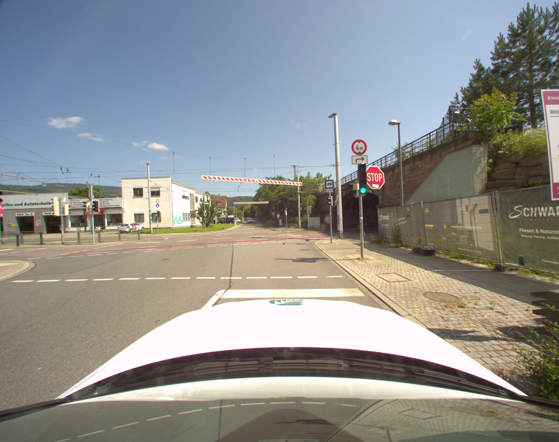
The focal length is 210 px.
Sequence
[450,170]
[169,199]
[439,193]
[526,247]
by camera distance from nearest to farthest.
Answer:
[526,247] → [450,170] → [439,193] → [169,199]

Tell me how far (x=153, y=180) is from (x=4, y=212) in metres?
19.9

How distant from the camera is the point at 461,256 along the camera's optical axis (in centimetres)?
689

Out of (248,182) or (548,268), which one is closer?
(548,268)

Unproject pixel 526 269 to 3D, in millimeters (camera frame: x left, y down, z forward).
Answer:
(-5784, 1152, 4966)

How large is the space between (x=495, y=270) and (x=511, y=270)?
305 millimetres

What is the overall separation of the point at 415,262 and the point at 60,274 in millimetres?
10983

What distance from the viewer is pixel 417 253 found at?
8113mm

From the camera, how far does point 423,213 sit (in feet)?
26.7

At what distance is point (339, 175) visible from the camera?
54.4ft

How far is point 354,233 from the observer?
881 inches

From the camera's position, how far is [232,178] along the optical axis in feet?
45.8

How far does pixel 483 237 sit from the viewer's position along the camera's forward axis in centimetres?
573

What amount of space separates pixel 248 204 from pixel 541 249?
30.9 meters

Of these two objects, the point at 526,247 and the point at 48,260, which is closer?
the point at 526,247

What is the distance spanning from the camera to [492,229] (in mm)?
5450

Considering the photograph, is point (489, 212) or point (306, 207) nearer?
point (489, 212)

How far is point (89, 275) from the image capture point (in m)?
6.29

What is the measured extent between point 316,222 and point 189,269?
93.5 ft

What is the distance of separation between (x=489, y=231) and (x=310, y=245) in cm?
867

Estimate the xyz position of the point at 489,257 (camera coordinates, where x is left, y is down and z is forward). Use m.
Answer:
(-5.54, 0.99, 5.61)

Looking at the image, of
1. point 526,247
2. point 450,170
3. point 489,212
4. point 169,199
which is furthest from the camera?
point 169,199

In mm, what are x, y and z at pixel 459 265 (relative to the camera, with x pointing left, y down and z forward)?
(-5101, 1294, 6058)
